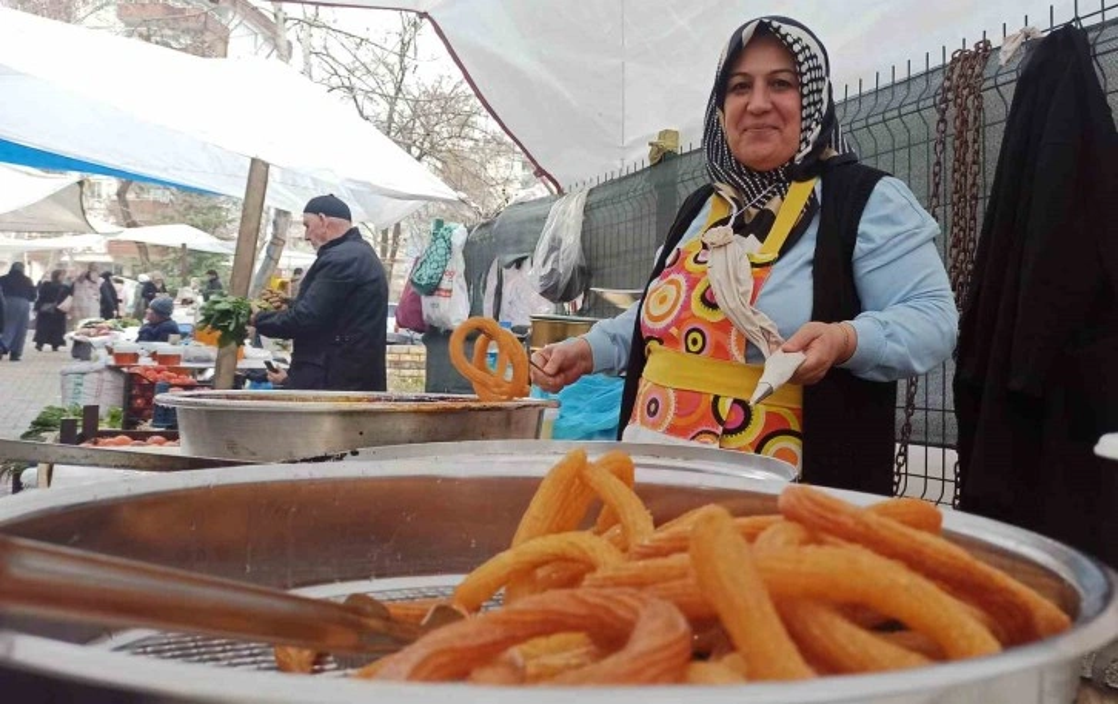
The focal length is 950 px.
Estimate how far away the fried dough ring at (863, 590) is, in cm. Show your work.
Edges: (752, 552), (1000, 642)
Real size ≈ 12.5 cm
Apparent size = √((1000 - 752)² + (642 - 552)²) = 264 px
Depth = focal length × real size / apparent size = 950 × 12.5 / 264 = 45.0 cm
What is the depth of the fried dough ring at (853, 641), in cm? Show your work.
Edges: (780, 601), (913, 667)
Real size ≈ 7.0 cm
Apparent size = √((913 - 780)² + (667 - 601)²) = 148 px
Depth = focal length × real size / apparent size = 950 × 7.0 / 148 = 44.9 cm
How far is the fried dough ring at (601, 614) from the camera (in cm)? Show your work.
Edges: (363, 671), (685, 671)
Real size ≈ 14.1 cm
Apparent size = 685 - 363 = 322 px
Depth = focal length × real size / apparent size = 950 × 14.1 / 322 = 41.6 cm
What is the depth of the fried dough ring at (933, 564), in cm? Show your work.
Edges: (793, 486), (1053, 635)
Real size ≈ 15.8 cm
Apparent size = √((1053 - 793)² + (635 - 486)²) = 300 px
Depth = focal length × real size / apparent size = 950 × 15.8 / 300 = 50.0 cm
